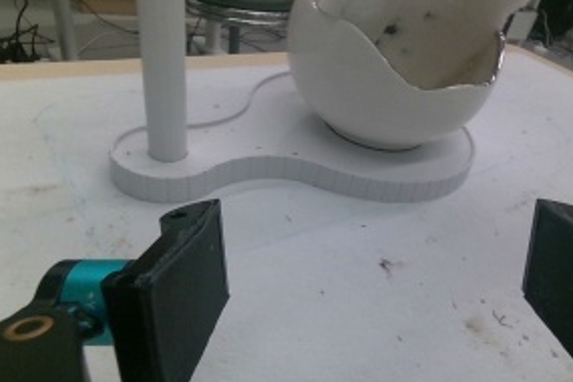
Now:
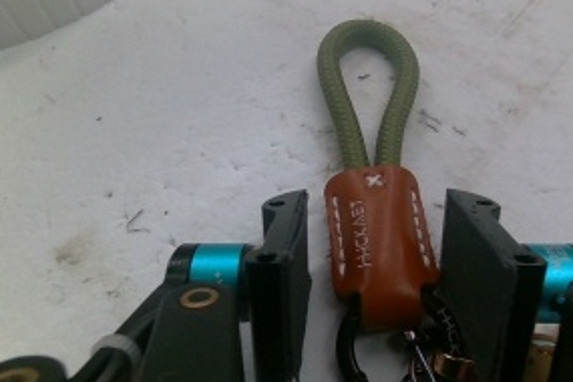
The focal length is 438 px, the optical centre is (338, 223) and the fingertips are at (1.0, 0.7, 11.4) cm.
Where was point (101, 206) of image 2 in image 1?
[481, 306]
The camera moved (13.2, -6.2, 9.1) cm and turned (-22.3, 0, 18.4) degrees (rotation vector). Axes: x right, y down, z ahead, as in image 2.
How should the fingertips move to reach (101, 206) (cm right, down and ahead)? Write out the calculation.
Same point in image 1: (481, 306)
Lens distortion: small
Corrected for the turn = (481, 306) rotated by (22.3, 0, -18.4) degrees = (476, 85)
Shift in x = 476 - 101 = 375 px
Pixels from centre = 476 - 338 = 138 px
Depth = (focal length * move right - pixels from centre * move ahead) / shift = (438 * 13.2 - 138 * 9.1) / 375 = (5781.6 - 1255.8) / 375 = 4525.8 / 375 = 12.1 cm
Right of the camera = (x - centre x) * depth / focal length = (101 - 338) * 12.1 / 438 = -6.5 cm
Down from the camera = (y - centre y) * depth / focal length = (206 - 223) * 12.1 / 438 = -0.5 cm
From the fingertips = (right, down, depth) - fingertips = (-6.5, -0.5, 12.1) - (1.0, 0.7, 11.4) = (-7.5, -1.2, 0.7) cm
Is that point where the fingertips would close? no
